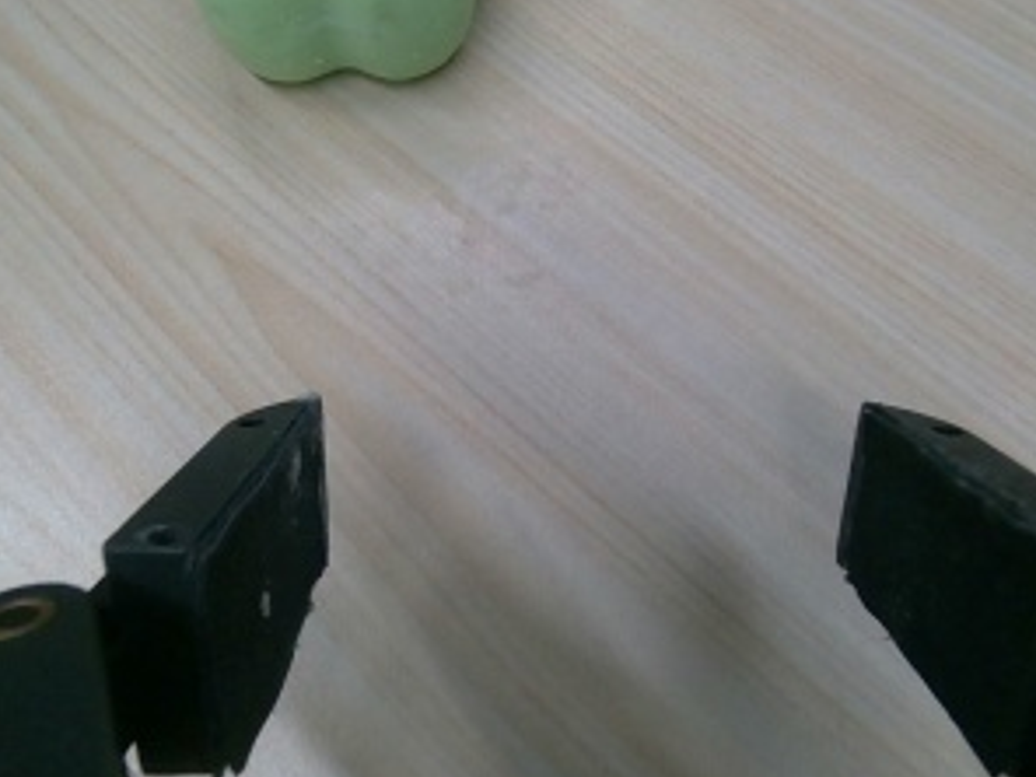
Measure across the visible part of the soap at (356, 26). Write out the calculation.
True span ≈ 4.8 cm
Opposite edges: (211, 26), (470, 26)
Span in the image = 470 - 211 = 259 px
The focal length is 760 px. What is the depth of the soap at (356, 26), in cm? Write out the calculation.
Depth = focal length × true span / span in the image = 760 × 4.8 / 259 = 14.1 cm
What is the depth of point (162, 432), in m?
0.132
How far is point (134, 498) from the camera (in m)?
0.129
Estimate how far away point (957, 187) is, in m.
0.150
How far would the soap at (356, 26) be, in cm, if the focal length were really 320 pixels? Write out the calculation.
Depth = focal length × true span / span in the image = 320 × 4.8 / 259 = 5.9 cm
